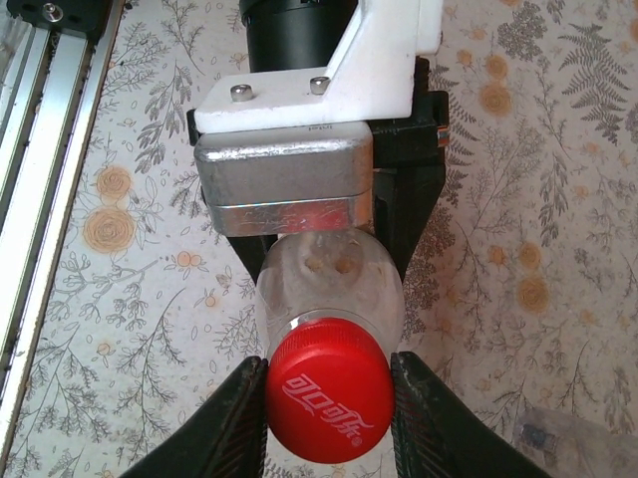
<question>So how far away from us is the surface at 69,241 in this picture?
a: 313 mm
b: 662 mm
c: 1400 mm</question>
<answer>a</answer>
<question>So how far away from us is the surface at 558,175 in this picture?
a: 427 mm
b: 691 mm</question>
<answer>a</answer>
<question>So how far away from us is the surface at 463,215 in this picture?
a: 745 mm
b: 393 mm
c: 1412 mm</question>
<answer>b</answer>
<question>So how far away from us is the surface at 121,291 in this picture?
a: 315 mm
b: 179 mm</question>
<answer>a</answer>
